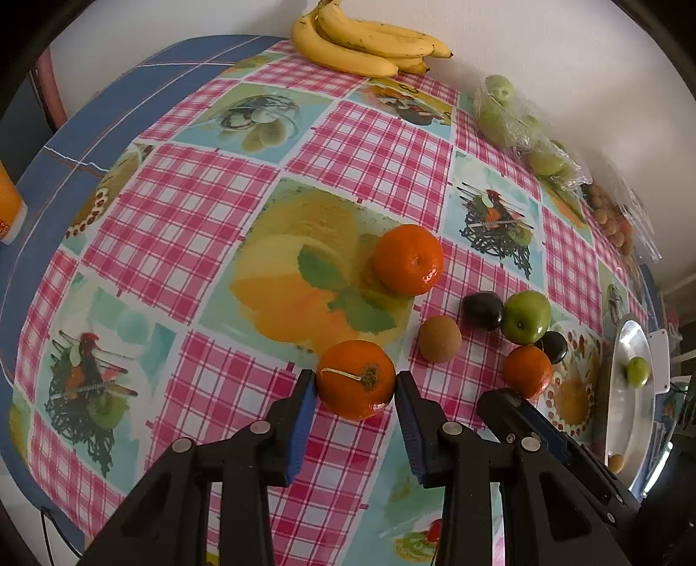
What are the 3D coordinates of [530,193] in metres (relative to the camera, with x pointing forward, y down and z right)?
(0.239, -0.131, 0.204)

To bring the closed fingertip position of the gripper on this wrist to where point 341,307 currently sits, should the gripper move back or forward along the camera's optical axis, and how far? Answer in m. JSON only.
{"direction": "forward", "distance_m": 0.024}

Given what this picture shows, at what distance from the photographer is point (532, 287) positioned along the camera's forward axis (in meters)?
0.196

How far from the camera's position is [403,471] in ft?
0.435

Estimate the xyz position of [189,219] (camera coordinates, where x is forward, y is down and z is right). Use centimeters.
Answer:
(14.9, -5.9, -11.0)

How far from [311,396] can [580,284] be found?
0.305 meters

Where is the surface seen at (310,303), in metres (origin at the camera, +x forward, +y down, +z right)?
(0.151, -0.002, -0.024)

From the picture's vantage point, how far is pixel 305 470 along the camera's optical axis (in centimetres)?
12.3

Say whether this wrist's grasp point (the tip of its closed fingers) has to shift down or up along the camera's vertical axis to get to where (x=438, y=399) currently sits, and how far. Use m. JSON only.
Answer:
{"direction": "down", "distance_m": 0.021}

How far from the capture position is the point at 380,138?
0.207m

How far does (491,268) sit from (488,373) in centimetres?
8.1

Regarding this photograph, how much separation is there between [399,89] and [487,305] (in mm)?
296

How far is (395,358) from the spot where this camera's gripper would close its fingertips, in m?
0.034

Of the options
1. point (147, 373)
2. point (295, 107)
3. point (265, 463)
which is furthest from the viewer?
point (295, 107)

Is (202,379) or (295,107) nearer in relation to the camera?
(202,379)

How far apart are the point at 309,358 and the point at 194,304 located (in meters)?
0.074

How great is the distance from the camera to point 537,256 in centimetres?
21.1

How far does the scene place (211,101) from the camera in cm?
18.6

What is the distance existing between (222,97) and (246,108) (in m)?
0.045

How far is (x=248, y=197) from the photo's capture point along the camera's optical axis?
0.162 m

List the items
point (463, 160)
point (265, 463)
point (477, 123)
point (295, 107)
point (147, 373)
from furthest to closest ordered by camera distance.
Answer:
point (477, 123)
point (463, 160)
point (295, 107)
point (147, 373)
point (265, 463)

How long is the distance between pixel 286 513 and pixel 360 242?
0.170 meters

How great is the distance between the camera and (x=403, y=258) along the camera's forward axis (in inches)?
5.42

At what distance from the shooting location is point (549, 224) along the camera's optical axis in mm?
232

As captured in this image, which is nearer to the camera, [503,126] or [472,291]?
[472,291]

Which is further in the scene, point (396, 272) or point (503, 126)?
point (503, 126)

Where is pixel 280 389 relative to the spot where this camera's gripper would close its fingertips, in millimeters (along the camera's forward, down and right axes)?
(3, 9, -38)
